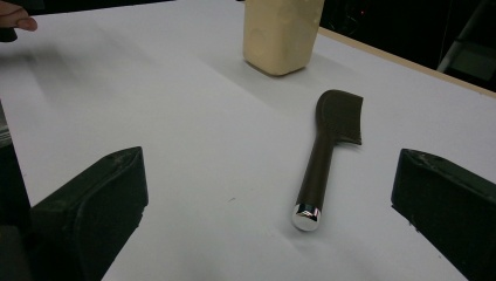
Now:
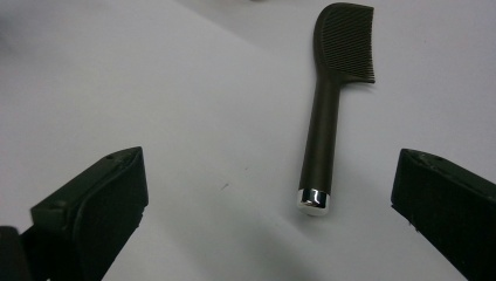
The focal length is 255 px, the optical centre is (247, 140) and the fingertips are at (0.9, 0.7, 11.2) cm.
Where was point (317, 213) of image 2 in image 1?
[308, 228]
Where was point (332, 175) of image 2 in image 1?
[324, 200]
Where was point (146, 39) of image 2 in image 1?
[184, 87]
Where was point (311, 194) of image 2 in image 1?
[306, 208]
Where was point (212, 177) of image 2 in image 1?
[221, 191]
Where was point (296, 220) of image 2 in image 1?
[289, 234]
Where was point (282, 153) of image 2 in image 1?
[283, 183]
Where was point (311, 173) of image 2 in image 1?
[307, 193]
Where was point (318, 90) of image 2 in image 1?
[317, 141]
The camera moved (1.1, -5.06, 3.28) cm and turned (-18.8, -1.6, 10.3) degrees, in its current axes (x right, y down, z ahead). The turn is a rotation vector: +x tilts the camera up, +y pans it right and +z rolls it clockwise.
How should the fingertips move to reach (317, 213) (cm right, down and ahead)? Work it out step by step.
In image 1: (308, 228)
Lens distortion: small
Without the rotation = (308, 228) rotated by (18.8, 1.6, -10.3) degrees = (319, 130)
Disparity in y = 130 - 213 = -83 px
Pixels from centre = 130 - 140 = -10 px
Depth = (focal length × move down - pixels from centre × move ahead) / disparity = (255 × (-5.06) - (-10) × 3.28) / (-83) = (-1290.3 - (-32.8)) / (-83) = -1257.5 / (-83) = 15.2 cm
Right of the camera = (x - centre x) × depth / focal length = (317 - 247) × 15.2 / 255 = 4.2 cm
Down from the camera = (y - centre y) × depth / focal length = (213 - 140) × 15.2 / 255 = 4.4 cm
From the fingertips = (right, down, depth) - fingertips = (4.2, 4.4, 15.2) - (0.9, 0.7, 11.2) = (3.3, 3.7, 4.0) cm
Between the fingers? no
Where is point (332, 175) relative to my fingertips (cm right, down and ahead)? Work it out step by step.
In image 1: (324, 200)
Lens distortion: small
Without the rotation = (324, 200) rotated by (18.8, 1.6, -10.3) degrees = (333, 100)
Disparity in y = 100 - 175 = -75 px
Pixels from centre = 100 - 140 = -40 px
Depth = (focal length × move down - pixels from centre × move ahead) / disparity = (255 × (-5.06) - (-40) × 3.28) / (-75) = (-1290.3 - (-131.2)) / (-75) = -1159.1 / (-75) = 15.5 cm
Right of the camera = (x - centre x) × depth / focal length = (332 - 247) × 15.5 / 255 = 5.2 cm
Down from the camera = (y - centre y) × depth / focal length = (175 - 140) × 15.5 / 255 = 2.1 cm
From the fingertips = (right, down, depth) - fingertips = (5.2, 2.1, 15.5) - (0.9, 0.7, 11.2) = (4.3, 1.4, 4.3) cm
Between the fingers? no
